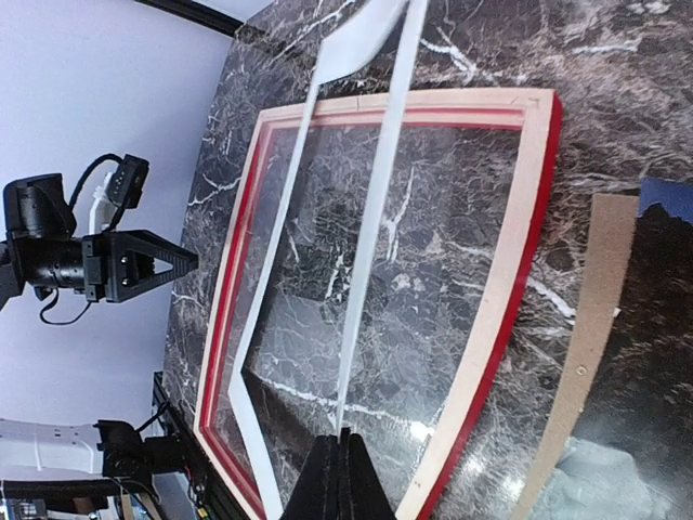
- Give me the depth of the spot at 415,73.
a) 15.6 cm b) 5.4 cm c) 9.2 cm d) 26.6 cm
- d)
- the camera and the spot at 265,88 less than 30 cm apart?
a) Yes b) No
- b)
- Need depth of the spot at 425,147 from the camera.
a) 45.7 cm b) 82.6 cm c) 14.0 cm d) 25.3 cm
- d)
